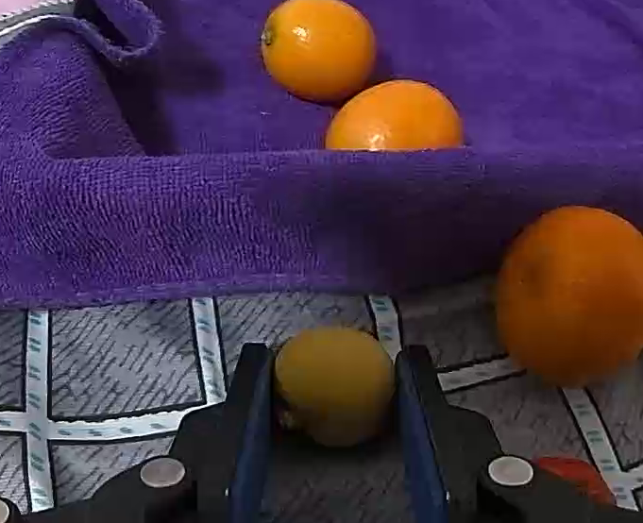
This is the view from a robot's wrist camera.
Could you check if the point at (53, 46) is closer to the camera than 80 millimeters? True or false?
False.
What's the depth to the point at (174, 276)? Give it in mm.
129 millimeters.
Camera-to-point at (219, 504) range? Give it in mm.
76 millimeters.
